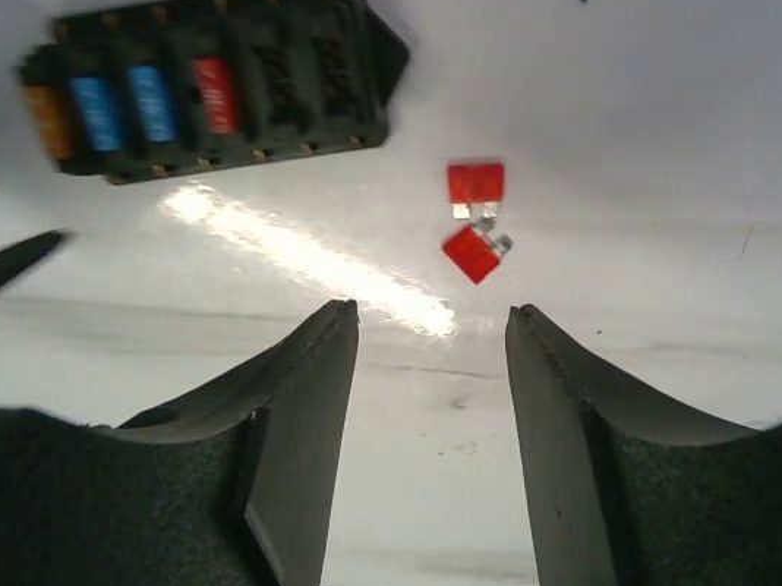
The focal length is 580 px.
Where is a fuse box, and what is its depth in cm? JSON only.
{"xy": [283, 69], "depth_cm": 15.5}
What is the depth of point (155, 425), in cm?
6.8
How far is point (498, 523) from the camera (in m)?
0.257
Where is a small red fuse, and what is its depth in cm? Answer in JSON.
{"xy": [472, 248], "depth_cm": 20.0}
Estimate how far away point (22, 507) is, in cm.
3.6
